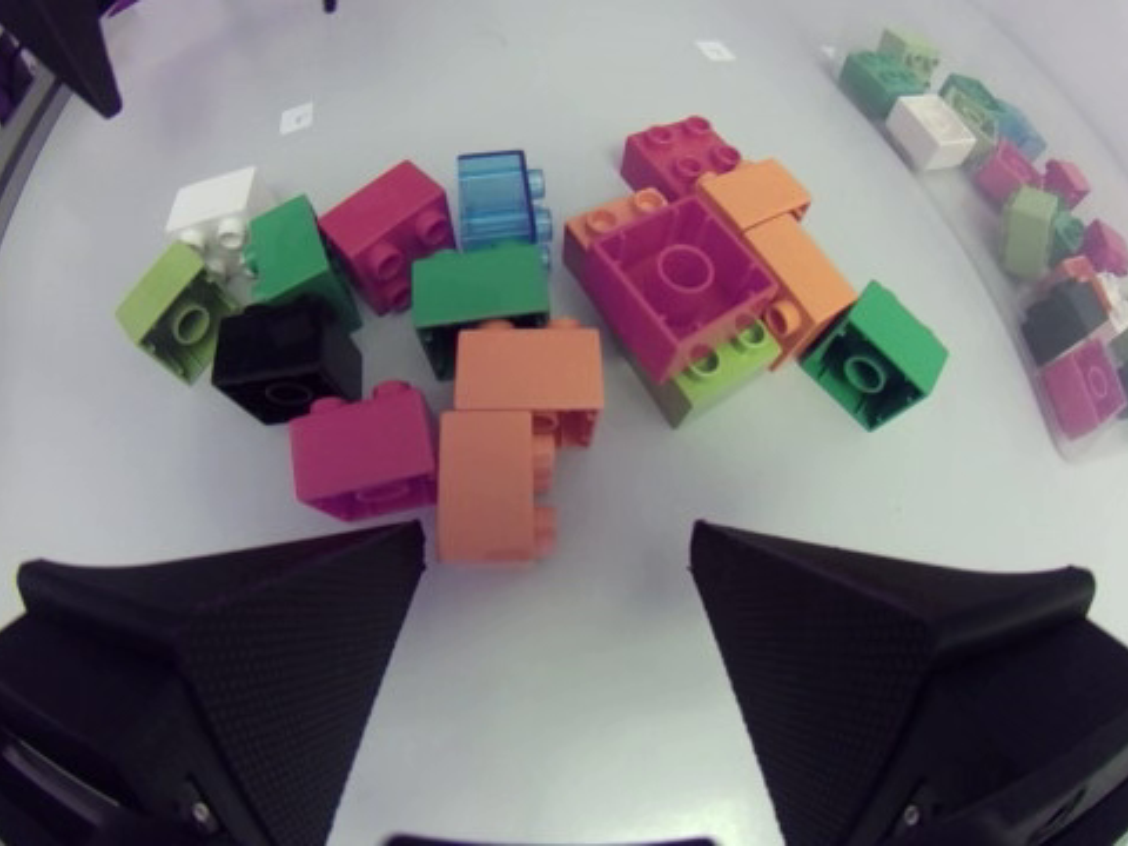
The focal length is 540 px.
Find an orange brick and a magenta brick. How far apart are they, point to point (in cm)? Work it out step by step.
Orange brick: at (487, 489), depth ≈ 10.5 cm
Magenta brick: at (363, 447), depth ≈ 10.7 cm
Offset across the image ≈ 2.8 cm
Depth offset = 10.7 − 10.5 = 0.2 cm
Distance = √(offset across the image² + depth offset²) = √(2.8² + 0.2²) = 2.8 cm
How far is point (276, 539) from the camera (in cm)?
12.8
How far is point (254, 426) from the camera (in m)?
0.139
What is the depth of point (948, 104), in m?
0.152
